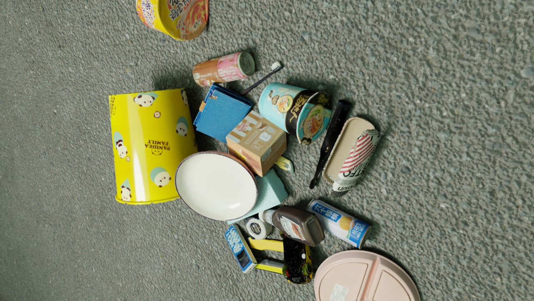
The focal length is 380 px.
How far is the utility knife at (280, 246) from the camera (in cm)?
96.1
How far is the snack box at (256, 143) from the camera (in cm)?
83.4
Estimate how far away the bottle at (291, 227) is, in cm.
85.7
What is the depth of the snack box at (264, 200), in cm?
92.3
